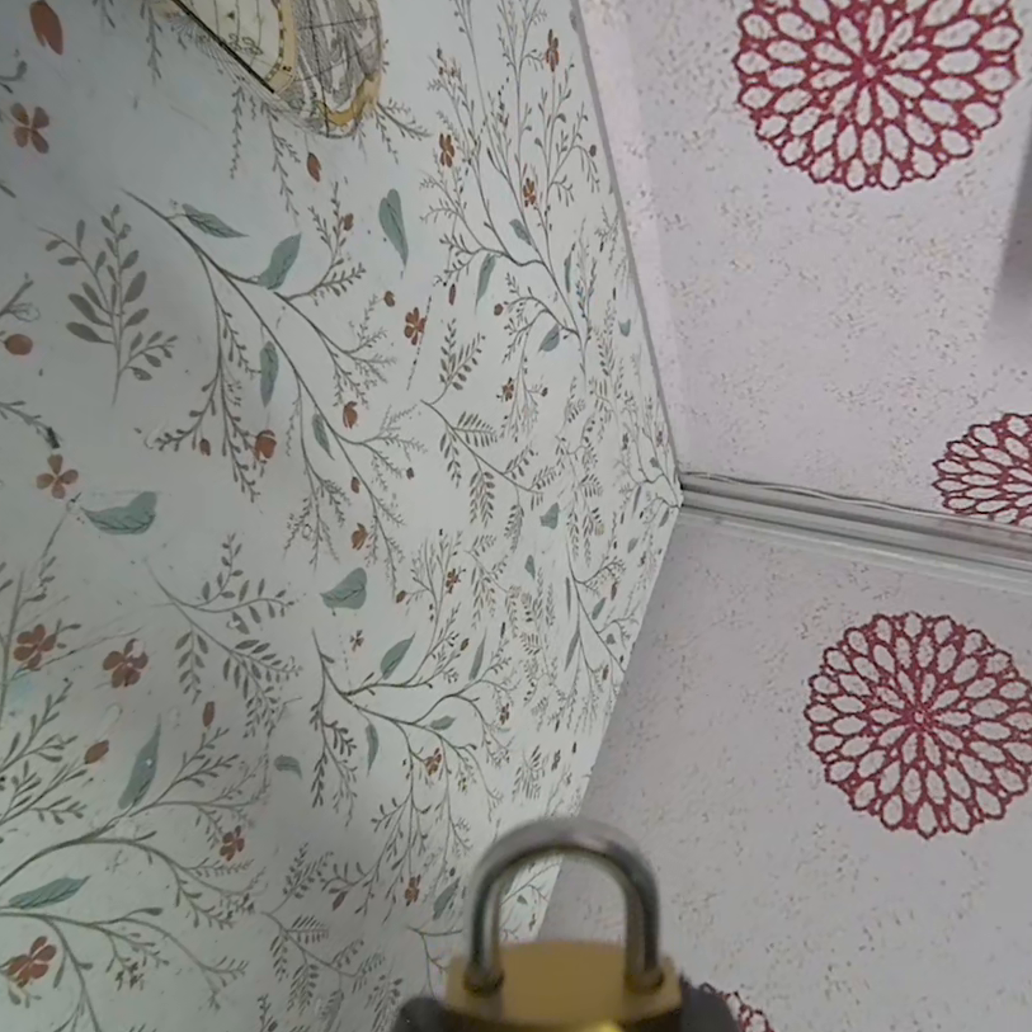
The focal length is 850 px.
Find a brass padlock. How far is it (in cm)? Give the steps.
Position in the image: (569, 1011)
Opposite edges: (460, 1015), (678, 1015)
Apparent size = 678 - 460 = 218 px
Real size ~ 2.1 cm
Distance from the camera = focal length * real size / apparent size = 850 * 2.1 / 218 = 8.2 cm
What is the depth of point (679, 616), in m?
0.92
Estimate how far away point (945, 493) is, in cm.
83.6
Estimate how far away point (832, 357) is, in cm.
74.7
